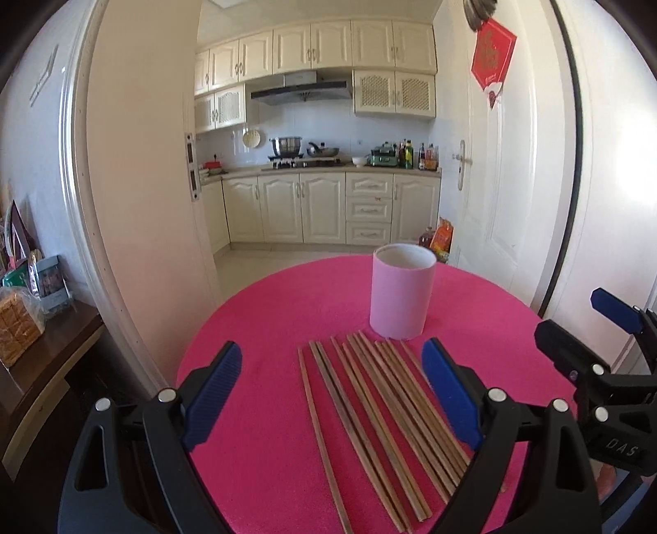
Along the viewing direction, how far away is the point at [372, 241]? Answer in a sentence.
The distance between the lens and the point at [372, 241] is 2246 mm.
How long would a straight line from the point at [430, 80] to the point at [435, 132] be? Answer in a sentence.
distance from the point at [430, 80] to the point at [435, 132] is roughly 522 mm
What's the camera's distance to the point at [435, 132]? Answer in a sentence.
The scene depth at the point at [435, 132] is 1905 mm.
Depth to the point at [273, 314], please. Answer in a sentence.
From the viewpoint of this photo, the point at [273, 314] is 371 mm away.
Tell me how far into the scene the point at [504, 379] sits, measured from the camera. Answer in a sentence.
The photo places the point at [504, 379] at a depth of 231 mm.
